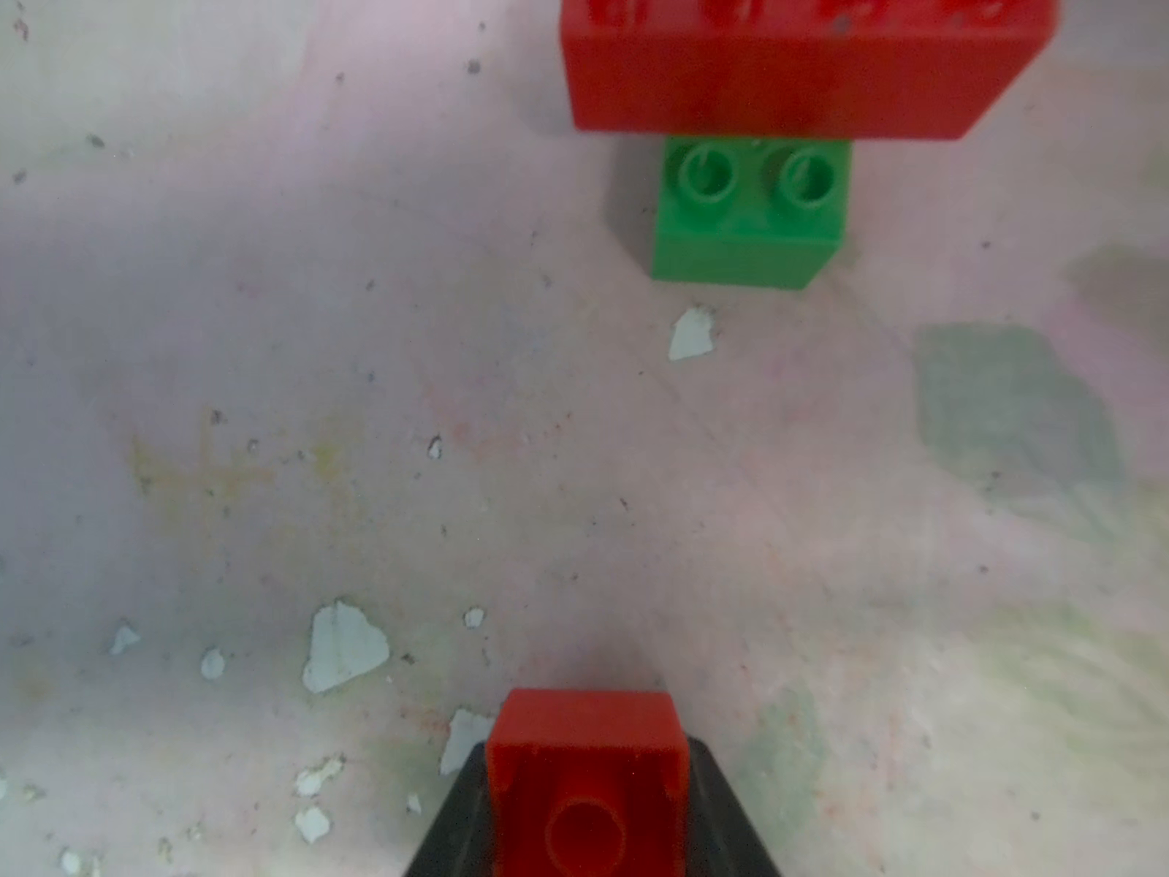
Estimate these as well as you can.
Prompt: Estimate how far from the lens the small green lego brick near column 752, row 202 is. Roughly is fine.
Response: 8 cm

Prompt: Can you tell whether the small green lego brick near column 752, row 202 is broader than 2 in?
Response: nope

